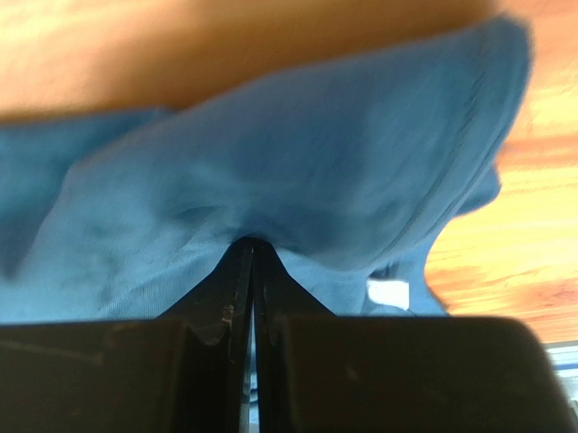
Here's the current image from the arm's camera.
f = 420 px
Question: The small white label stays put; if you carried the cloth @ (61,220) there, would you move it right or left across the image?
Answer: right

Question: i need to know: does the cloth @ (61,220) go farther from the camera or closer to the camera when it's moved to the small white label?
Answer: farther

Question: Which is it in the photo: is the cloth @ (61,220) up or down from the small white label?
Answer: up

